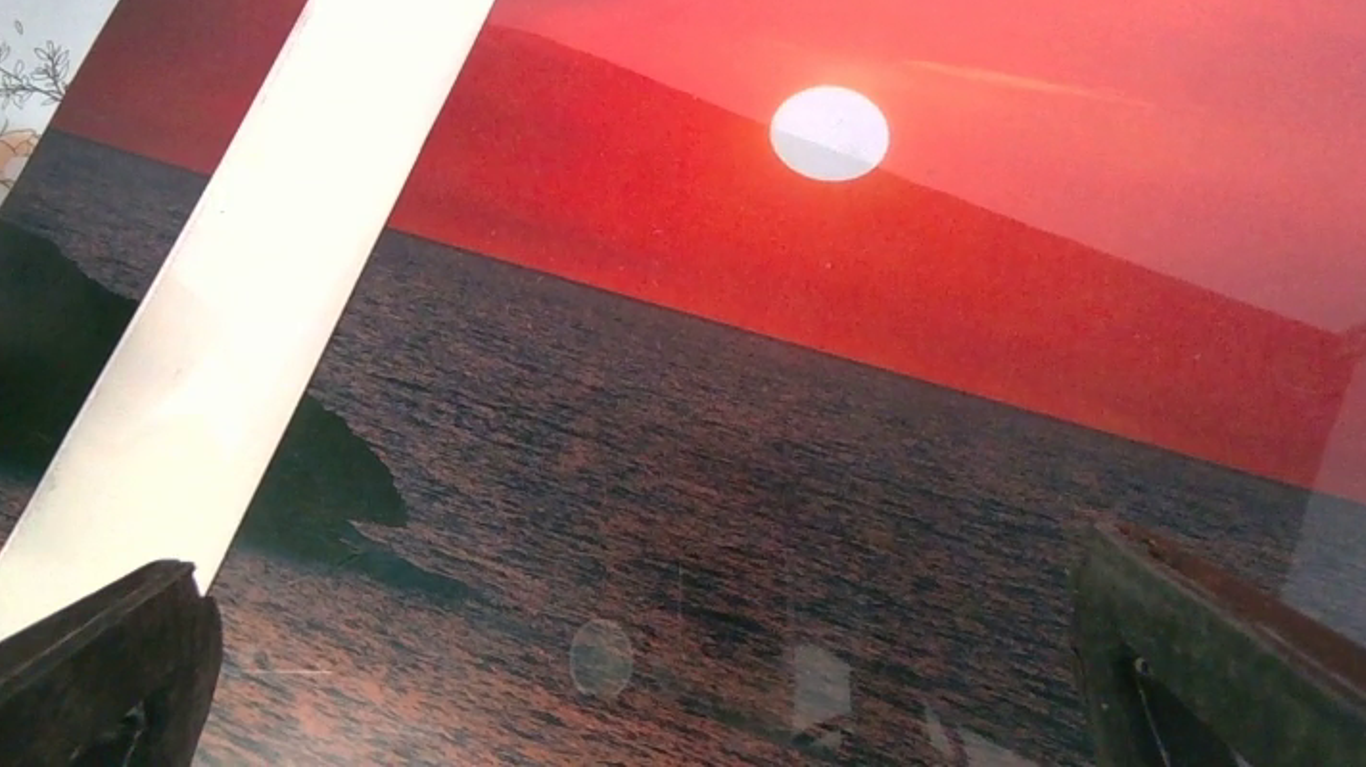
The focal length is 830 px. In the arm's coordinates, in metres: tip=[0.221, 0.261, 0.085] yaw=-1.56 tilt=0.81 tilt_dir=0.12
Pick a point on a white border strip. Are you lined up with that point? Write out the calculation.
White border strip: pixel (160, 461)
Spot straight below the gripper: (656, 614)
Offset right in the picture ~ -0.113 m
Offset up in the picture ~ 0.033 m
Picture right, in the arm's axes = (cos(yaw), sin(yaw)) = (cos(-1.56), sin(-1.56)) = (0.011, -1.000)
Picture up, in the arm's axes = (-sin(yaw), cos(yaw)) = (1.000, 0.011)
Move = offset right * picture right + offset up * picture up = -0.113 * (0.011, -1.000) + 0.033 * (1.000, 0.011) = (0.032, 0.113) m
Target = tip + move = (0.221, 0.261) + (0.032, 0.113) = (0.253, 0.374) m
Length of the move = sqrt(0.032**2 + 0.113**2) = 0.117 m
Lined up (within 0.02 m)? 0.117 >= 0.02, so no
